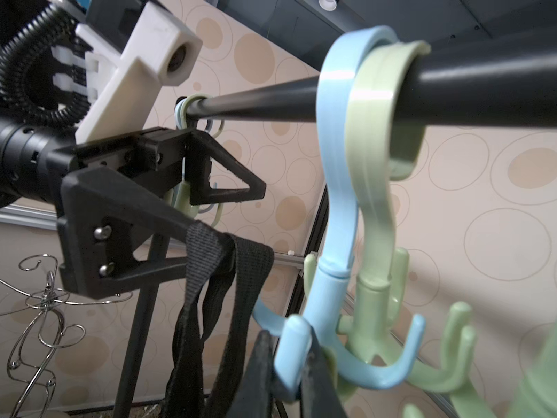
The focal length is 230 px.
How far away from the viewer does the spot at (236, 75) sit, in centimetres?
around 57 centimetres
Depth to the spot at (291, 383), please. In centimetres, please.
around 7 centimetres
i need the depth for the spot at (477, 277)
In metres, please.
around 0.37 metres
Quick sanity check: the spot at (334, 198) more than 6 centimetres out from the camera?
yes
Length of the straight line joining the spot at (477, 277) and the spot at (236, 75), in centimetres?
around 63 centimetres
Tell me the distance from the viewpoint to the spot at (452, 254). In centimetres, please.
around 41 centimetres
